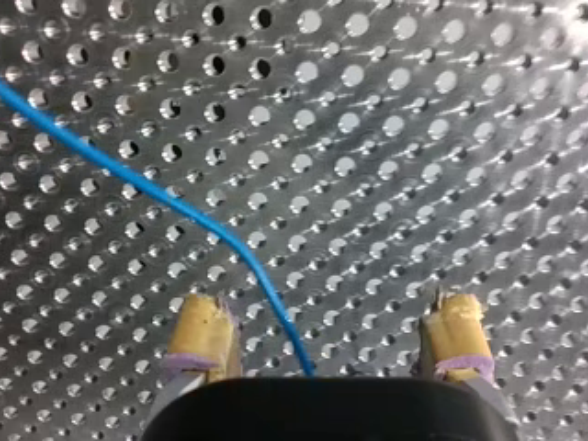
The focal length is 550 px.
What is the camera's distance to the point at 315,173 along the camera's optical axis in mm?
255

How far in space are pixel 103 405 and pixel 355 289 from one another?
0.522 feet

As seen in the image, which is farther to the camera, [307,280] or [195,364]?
[307,280]

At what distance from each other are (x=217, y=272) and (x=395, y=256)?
8.9 centimetres

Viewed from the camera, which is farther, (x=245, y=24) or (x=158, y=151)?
(x=158, y=151)

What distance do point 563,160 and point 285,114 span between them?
124 millimetres

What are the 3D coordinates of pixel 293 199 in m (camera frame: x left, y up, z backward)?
(0.000, 0.010, -0.260)

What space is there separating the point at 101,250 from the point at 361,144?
0.139 m

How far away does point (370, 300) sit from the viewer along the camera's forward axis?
0.274 m

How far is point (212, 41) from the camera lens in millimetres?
240

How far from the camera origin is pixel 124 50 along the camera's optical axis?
0.806ft

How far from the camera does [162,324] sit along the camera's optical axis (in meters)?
0.293

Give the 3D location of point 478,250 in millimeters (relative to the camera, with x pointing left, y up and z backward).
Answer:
(-88, -14, -259)

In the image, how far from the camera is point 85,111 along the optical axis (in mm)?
257

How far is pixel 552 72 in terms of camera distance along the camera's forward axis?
228 millimetres

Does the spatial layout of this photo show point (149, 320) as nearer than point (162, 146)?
No

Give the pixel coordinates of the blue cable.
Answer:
(160, 195)

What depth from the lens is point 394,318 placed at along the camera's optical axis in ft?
0.907
